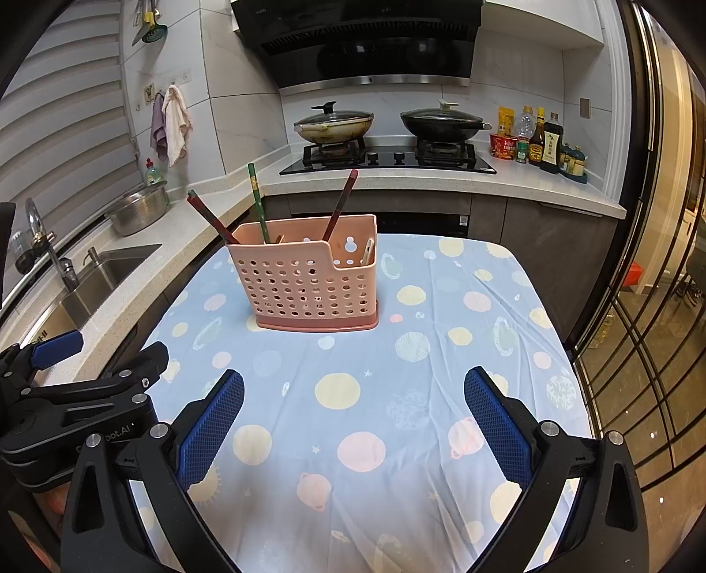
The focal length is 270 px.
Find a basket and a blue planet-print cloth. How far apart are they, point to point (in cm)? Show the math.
Basket: at (302, 283), depth ~ 32.8 cm
Blue planet-print cloth: at (354, 460), depth ~ 23.9 cm
Gap in the image plane ~ 19.0 cm
Depth gap = 32.8 - 23.9 = 8.9 cm
Distance = sqrt(gap in the image plane**2 + depth gap**2) = sqrt(19.0**2 + 8.9**2) = 21.0 cm
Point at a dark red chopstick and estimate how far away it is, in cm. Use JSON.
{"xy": [354, 172], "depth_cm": 25.7}
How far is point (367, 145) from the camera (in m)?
1.16
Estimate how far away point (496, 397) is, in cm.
7.8
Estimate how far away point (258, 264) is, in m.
0.32
